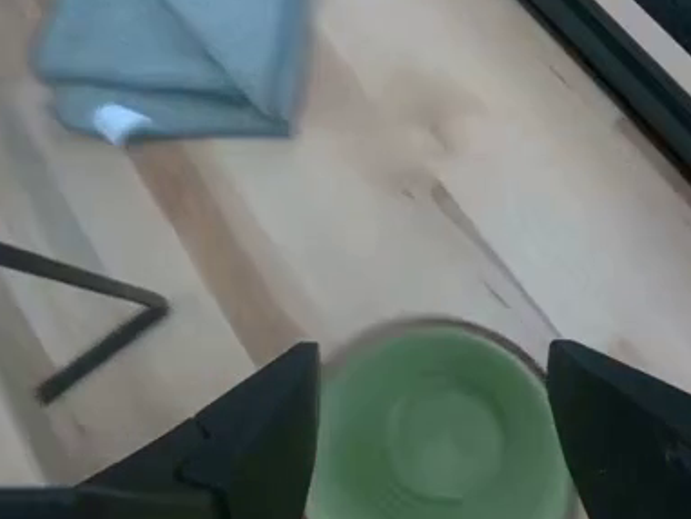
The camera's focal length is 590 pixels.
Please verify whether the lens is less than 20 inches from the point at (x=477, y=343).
yes
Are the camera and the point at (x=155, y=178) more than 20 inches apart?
no
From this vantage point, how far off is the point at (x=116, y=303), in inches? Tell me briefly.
The point at (x=116, y=303) sits 12.9 inches from the camera.
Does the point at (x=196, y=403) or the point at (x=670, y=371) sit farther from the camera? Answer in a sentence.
Of the point at (x=196, y=403) and the point at (x=670, y=371), the more distant from the viewpoint is the point at (x=196, y=403).
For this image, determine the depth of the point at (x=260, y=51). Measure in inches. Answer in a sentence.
From the lens, the point at (x=260, y=51) is about 12.6 inches away.
